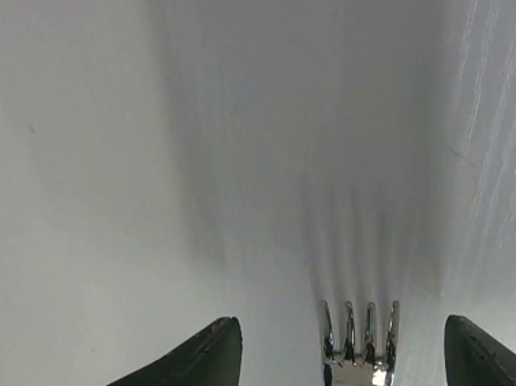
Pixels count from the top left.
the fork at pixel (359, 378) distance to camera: 18.2 centimeters
